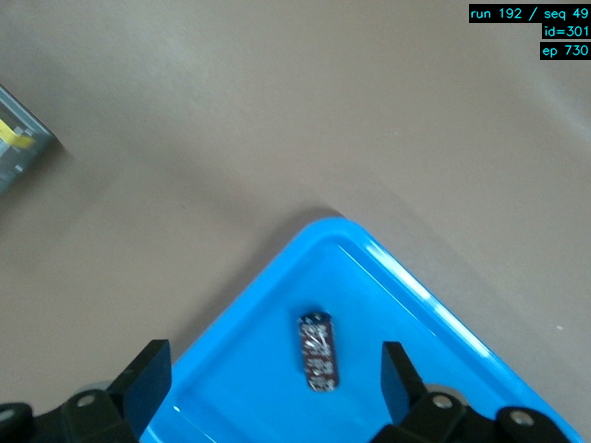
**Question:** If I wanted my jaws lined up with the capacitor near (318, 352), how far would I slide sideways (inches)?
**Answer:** Right by 1.0 inches.

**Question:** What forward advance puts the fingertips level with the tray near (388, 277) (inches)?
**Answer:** 5.1 inches.

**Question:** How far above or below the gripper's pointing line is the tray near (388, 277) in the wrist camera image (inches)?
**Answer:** Up by 0.3 inches.

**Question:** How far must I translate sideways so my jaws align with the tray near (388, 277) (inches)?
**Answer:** Right by 3.3 inches.

